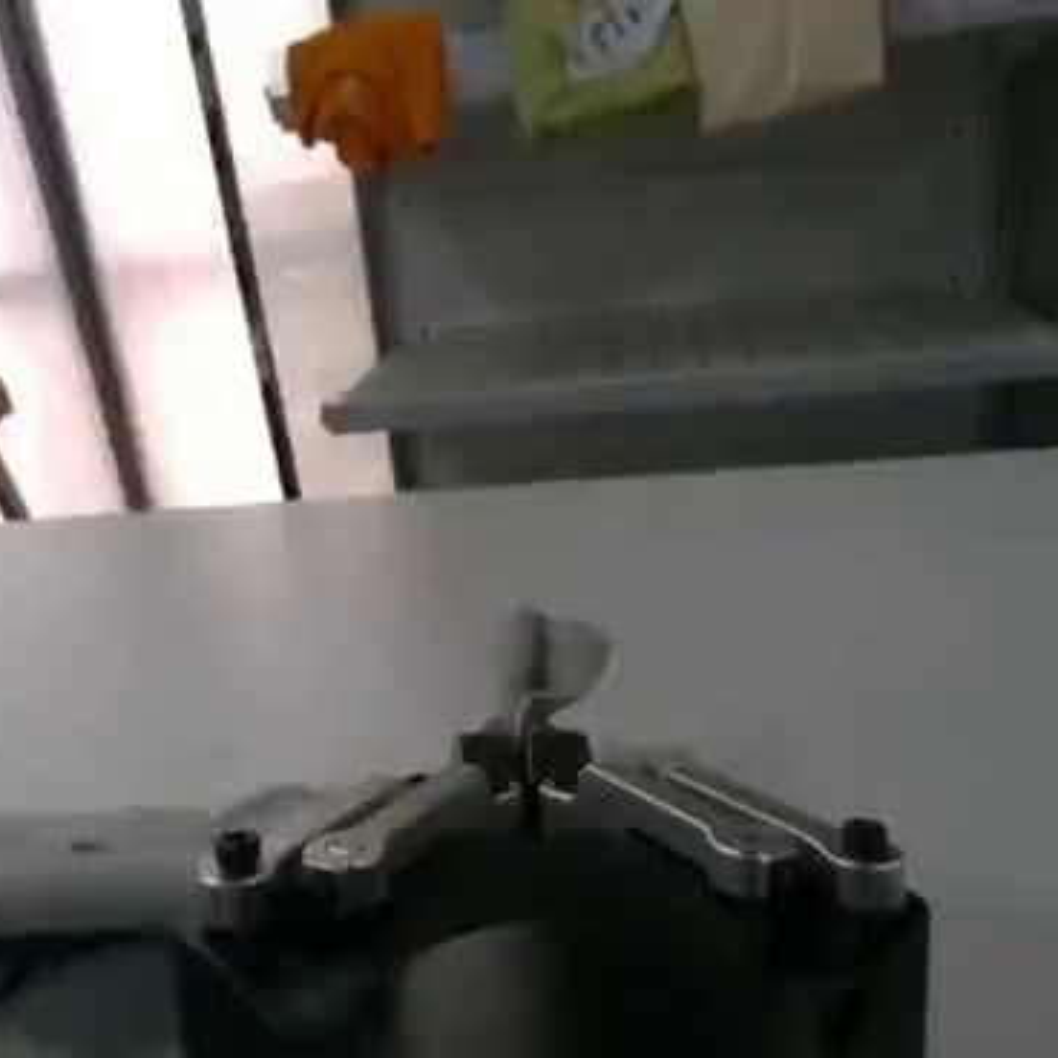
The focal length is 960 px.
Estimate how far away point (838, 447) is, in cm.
145.4
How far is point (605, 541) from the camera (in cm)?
52.0
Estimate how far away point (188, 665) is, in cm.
44.8
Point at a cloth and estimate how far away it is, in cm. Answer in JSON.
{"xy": [366, 70], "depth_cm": 104.3}
